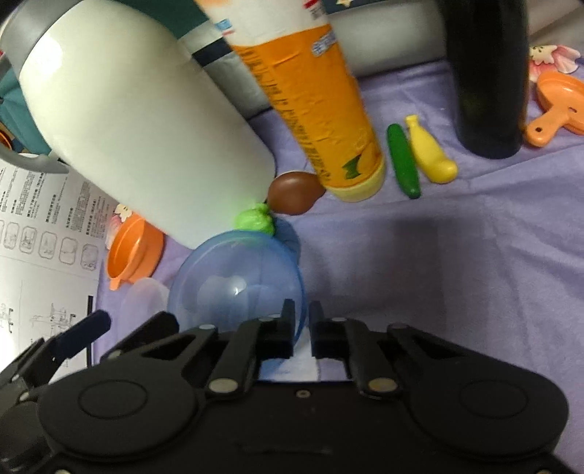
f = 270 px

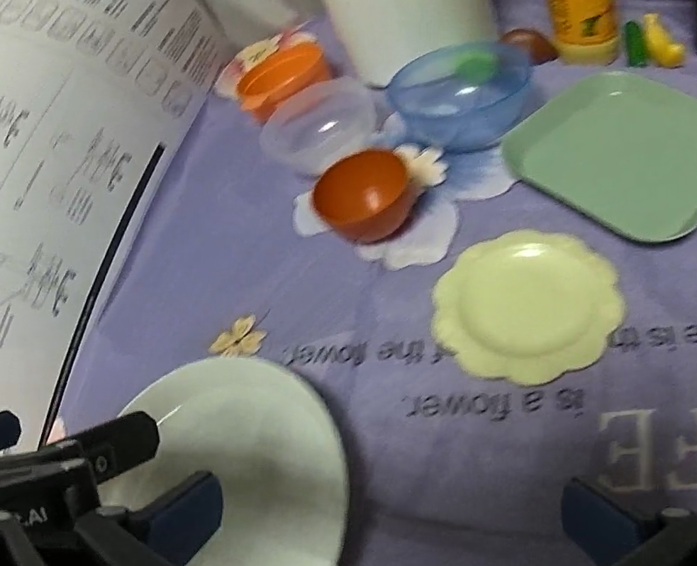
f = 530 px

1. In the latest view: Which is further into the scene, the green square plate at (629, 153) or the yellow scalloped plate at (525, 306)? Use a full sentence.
Comparing the yellow scalloped plate at (525, 306) and the green square plate at (629, 153), the more distant object is the green square plate.
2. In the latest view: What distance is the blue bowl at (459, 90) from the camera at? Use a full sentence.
The camera sees the blue bowl at (459, 90) at a depth of 16.2 inches.
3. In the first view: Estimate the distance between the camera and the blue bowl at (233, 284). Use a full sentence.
In camera coordinates, the blue bowl at (233, 284) has a depth of 7.3 inches.
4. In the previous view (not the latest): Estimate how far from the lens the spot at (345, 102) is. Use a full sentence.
Along the camera's viewing axis, the spot at (345, 102) is 5.5 inches out.
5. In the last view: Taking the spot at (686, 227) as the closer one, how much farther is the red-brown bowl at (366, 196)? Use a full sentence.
The camera's distance to the red-brown bowl at (366, 196) is greater than its distance to the spot at (686, 227) by 3.7 inches.
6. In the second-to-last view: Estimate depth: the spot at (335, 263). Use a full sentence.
The spot at (335, 263) has a depth from the camera of 7.8 inches.
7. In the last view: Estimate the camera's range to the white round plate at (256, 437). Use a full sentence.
The estimated depth of the white round plate at (256, 437) from the camera is 10.4 inches.
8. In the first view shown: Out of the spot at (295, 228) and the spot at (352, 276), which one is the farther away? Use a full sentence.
Of the spot at (295, 228) and the spot at (352, 276), the more remote from the camera is the spot at (295, 228).
